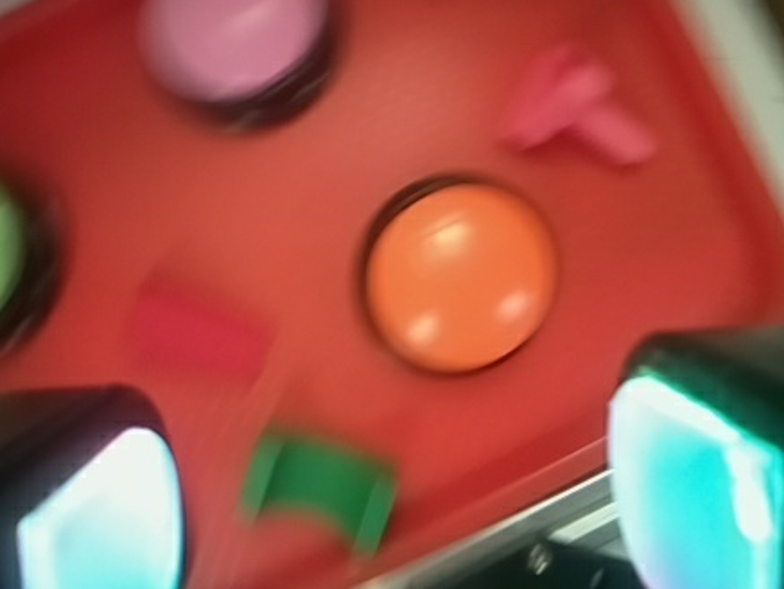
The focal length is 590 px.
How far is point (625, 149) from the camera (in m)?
0.27
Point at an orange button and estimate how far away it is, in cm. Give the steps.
Location: (460, 268)
Opposite edges: (375, 325), (546, 230)
Size in the image = √((546 - 375)² + (325 - 230)²) = 196 px
True size ≈ 8.1 cm
Depth = focal length × true size / size in the image = 590 × 8.1 / 196 = 24.4 cm
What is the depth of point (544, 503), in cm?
26.0
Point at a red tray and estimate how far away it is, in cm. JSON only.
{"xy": [675, 241], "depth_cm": 27.6}
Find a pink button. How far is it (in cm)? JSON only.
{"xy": [237, 11], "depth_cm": 25.5}
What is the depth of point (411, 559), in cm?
25.5
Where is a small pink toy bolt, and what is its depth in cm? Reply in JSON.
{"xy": [564, 96], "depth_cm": 24.8}
